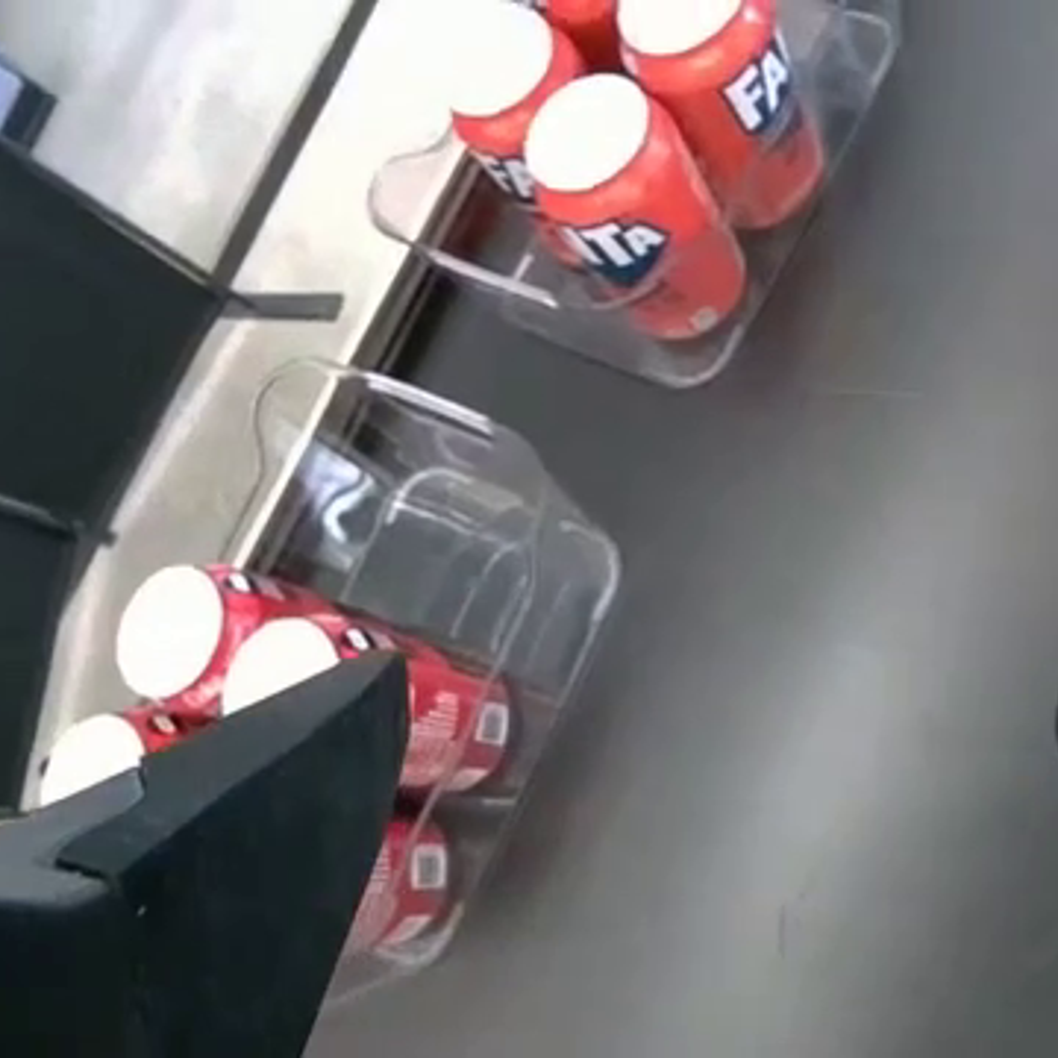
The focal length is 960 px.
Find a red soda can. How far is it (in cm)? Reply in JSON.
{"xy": [101, 747], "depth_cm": 38.5}
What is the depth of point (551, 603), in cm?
47.7
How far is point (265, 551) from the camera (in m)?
0.537
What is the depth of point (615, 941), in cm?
42.2
